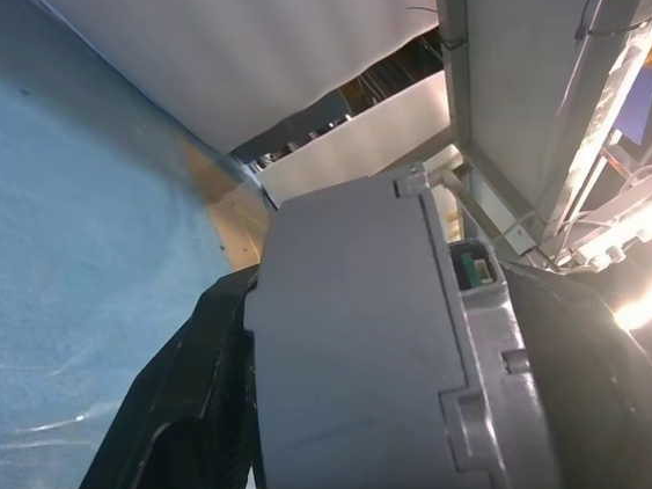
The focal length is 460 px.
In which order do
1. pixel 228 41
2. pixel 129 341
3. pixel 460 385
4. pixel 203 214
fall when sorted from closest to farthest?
pixel 460 385
pixel 129 341
pixel 203 214
pixel 228 41

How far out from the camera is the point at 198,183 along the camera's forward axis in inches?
21.73

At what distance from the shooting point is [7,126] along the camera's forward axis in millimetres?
272

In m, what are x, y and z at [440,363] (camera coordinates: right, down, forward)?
(0.015, 0.016, 0.061)

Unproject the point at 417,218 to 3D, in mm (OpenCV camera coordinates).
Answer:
(15, -4, 76)

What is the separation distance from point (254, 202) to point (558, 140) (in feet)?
1.528

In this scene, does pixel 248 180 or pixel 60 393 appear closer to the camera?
pixel 60 393

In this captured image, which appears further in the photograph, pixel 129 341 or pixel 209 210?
pixel 209 210

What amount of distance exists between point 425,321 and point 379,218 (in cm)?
2.1

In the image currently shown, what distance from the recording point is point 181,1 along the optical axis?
1.862ft

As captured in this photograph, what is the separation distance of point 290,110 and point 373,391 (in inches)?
31.62

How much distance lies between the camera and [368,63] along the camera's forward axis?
77.8cm

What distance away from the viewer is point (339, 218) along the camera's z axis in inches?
3.14

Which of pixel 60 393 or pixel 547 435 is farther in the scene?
pixel 60 393

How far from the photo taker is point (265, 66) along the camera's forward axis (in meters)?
0.720

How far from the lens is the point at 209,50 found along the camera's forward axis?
646 mm

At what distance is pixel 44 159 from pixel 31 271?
4.00 inches

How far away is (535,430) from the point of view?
2.47 inches

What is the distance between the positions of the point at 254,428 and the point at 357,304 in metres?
0.023

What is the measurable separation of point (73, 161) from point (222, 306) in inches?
11.49

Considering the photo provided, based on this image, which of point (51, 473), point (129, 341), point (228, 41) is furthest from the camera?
point (228, 41)

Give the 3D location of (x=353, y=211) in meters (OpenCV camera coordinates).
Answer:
(0.005, -0.006, 0.080)

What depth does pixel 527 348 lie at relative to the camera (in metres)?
0.070
